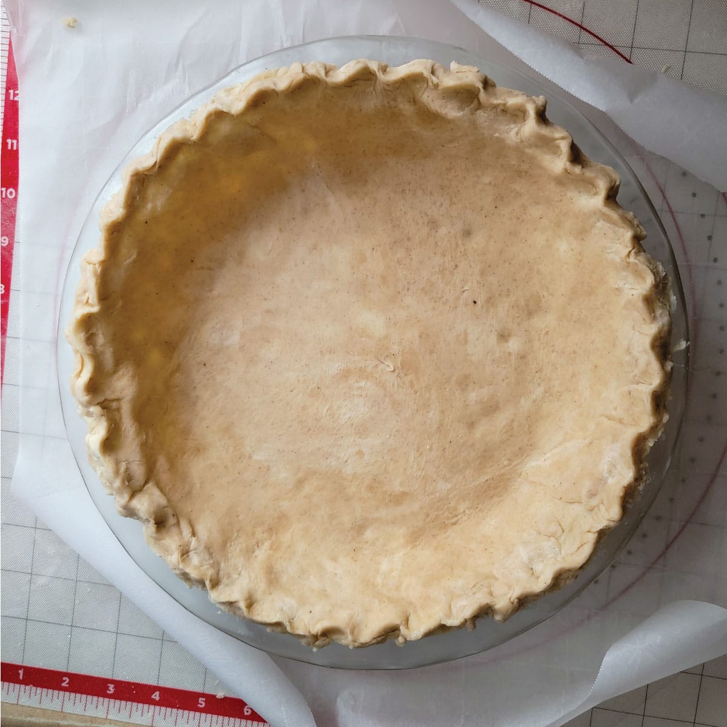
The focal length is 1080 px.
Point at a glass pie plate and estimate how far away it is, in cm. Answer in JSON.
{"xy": [484, 625], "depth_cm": 47.9}
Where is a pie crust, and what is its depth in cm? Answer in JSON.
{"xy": [368, 348], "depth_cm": 46.4}
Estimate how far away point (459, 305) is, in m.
0.459
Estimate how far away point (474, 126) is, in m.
0.430
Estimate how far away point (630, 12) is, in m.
0.499
